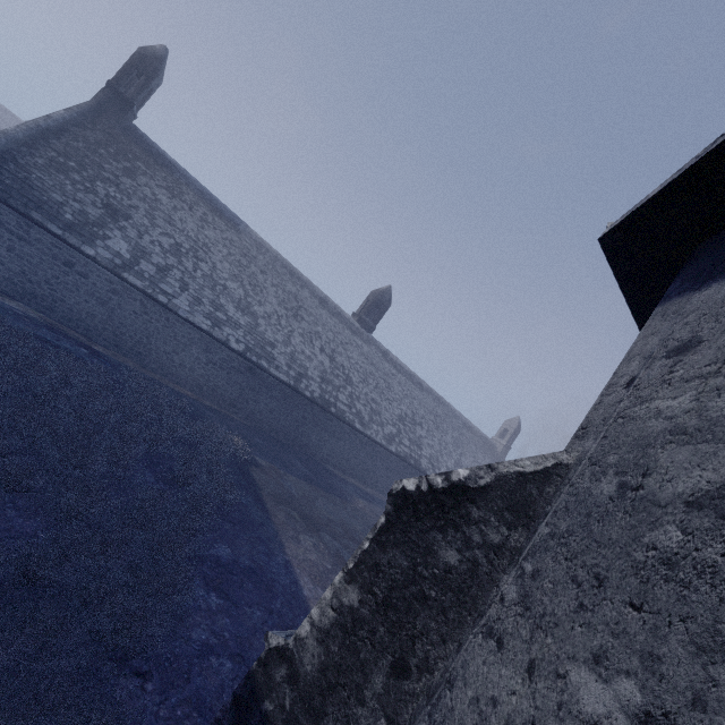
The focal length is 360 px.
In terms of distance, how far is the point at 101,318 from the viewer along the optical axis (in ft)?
49.2

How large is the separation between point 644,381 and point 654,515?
3.93 ft

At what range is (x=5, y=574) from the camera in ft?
14.4

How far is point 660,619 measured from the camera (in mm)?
1449

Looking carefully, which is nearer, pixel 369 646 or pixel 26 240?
pixel 369 646

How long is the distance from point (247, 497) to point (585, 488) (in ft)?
34.9

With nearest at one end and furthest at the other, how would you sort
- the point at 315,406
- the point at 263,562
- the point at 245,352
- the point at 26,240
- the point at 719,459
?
the point at 719,459 < the point at 263,562 < the point at 26,240 < the point at 245,352 < the point at 315,406

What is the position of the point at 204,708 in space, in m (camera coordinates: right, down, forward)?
(-2.09, 4.58, 4.79)

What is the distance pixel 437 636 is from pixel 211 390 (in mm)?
17095

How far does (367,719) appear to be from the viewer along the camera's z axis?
2.72 m

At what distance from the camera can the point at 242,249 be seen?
21375 millimetres

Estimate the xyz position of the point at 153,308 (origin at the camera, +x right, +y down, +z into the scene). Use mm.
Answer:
(-9099, -2343, 15781)

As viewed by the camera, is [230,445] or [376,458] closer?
[230,445]

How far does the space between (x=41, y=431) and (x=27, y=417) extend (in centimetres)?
53

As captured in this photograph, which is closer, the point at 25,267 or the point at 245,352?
the point at 25,267

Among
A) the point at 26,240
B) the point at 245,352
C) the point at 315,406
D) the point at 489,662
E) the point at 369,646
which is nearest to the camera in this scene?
the point at 489,662

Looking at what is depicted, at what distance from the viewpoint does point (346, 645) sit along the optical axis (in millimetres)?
3027

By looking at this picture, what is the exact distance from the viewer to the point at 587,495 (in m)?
2.38

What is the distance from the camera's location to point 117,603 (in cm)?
505

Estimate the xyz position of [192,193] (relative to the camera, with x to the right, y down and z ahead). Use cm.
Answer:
(-944, -938, 2008)

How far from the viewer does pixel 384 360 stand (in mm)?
29406

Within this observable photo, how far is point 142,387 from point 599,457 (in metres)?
13.7

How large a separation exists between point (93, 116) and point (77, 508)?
19.6m
